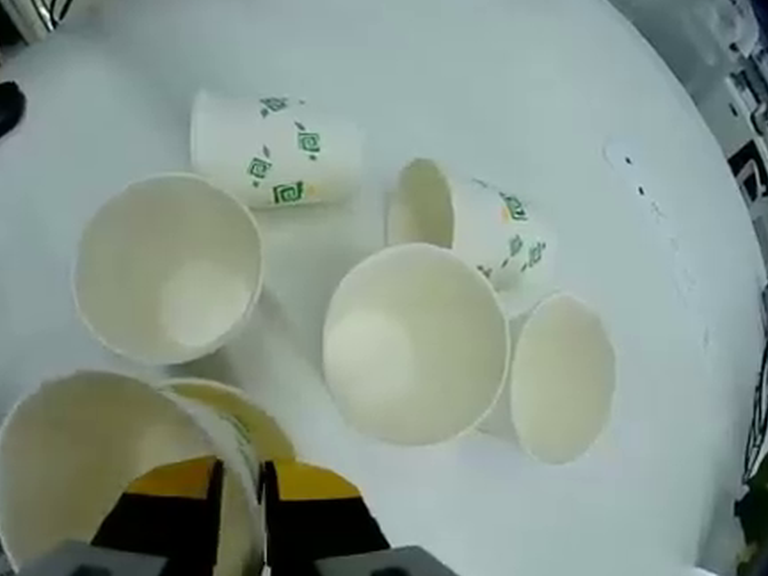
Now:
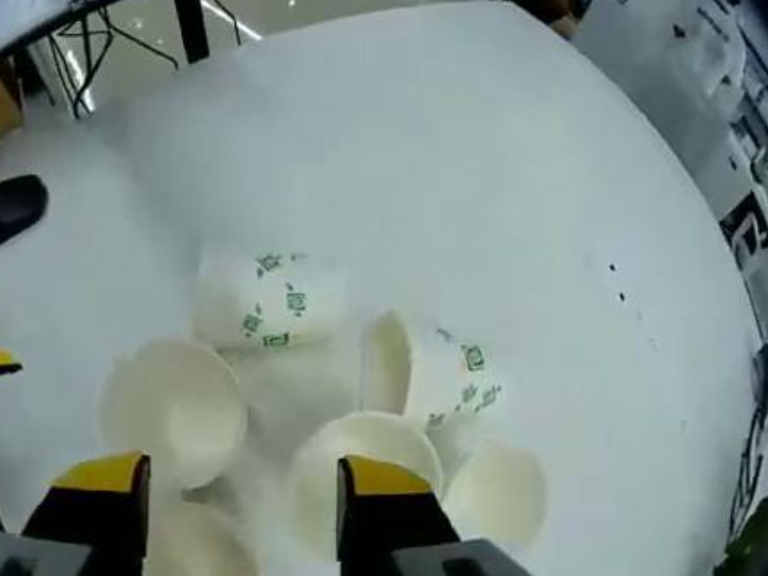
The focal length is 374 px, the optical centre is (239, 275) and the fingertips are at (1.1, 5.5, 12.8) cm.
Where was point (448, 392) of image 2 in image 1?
[494, 242]
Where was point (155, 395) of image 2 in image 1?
[145, 251]
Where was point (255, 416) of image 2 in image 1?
[267, 279]
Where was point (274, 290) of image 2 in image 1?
[283, 129]
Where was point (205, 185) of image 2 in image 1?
[194, 62]
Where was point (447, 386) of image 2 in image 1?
[492, 236]
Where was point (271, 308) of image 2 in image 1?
[280, 151]
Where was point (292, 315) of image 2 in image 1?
[305, 158]
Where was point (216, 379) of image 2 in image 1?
[222, 223]
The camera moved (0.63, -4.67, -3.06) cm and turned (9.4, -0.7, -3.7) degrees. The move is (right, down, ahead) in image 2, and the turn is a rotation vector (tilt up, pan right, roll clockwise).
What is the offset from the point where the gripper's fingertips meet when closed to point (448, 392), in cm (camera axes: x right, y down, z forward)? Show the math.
Same point in image 1: (494, 242)
Lens distortion: too large to triangulate
Depth ~ 16.9 cm
Right of the camera ~ 11.1 cm
Down from the camera ~ 6.1 cm
From the fingertips = (right, down, depth) - fingertips = (11.1, 6.1, 16.9) - (1.1, 5.5, 12.8) = (10.0, 0.6, 4.1) cm
Is that point where the fingertips would close? no
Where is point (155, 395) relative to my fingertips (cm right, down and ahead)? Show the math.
Same point in image 1: (145, 251)
Lens distortion: too large to triangulate
Depth ~ 17.2 cm
Right of the camera ~ -4.1 cm
Down from the camera ~ 5.8 cm
From the fingertips = (right, down, depth) - fingertips = (-4.1, 5.8, 17.2) - (1.1, 5.5, 12.8) = (-5.2, 0.3, 4.4) cm
Is that point where the fingertips would close? no
